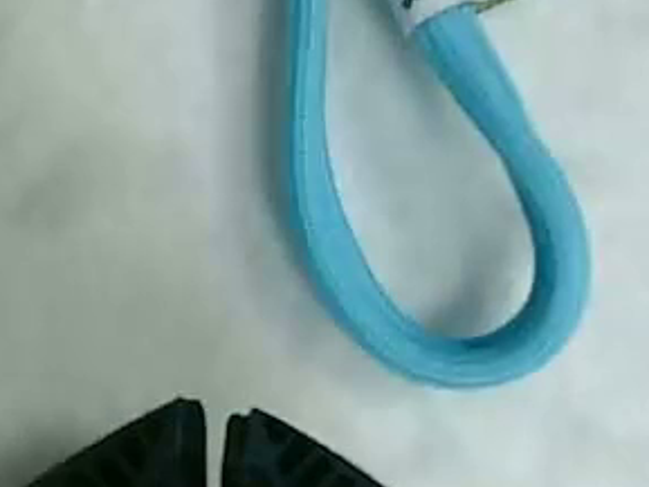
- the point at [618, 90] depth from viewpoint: 19.1 cm
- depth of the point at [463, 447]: 17.2 cm
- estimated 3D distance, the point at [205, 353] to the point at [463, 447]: 4.7 cm
